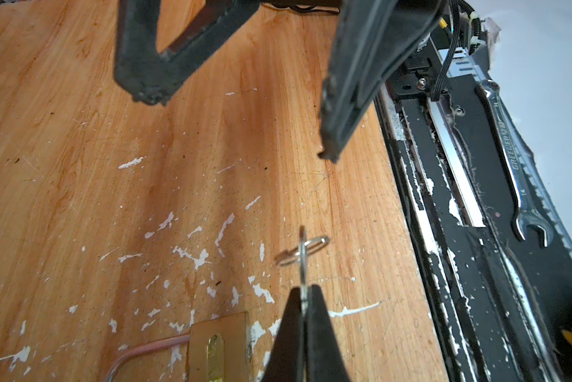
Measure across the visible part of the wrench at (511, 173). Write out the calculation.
True size ≈ 15.8 cm
Endpoints: (478, 84), (533, 229)
Apparent size = sqrt((533 - 478)^2 + (229 - 84)^2) = 155 px
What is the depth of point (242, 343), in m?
0.20
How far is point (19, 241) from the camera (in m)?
0.26
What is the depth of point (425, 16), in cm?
8.7
